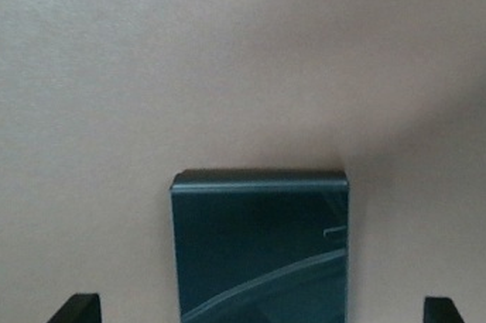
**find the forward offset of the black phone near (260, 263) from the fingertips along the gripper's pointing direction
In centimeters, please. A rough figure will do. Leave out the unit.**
6

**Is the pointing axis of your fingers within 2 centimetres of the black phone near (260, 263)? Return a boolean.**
true

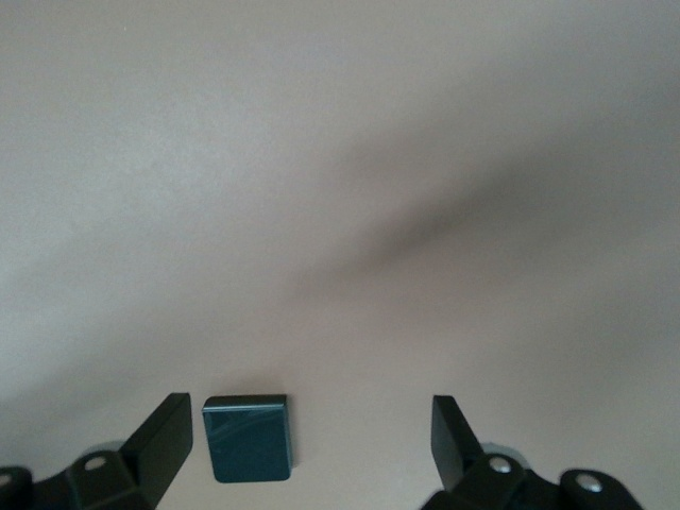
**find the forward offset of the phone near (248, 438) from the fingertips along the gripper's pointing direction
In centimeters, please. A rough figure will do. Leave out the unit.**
18

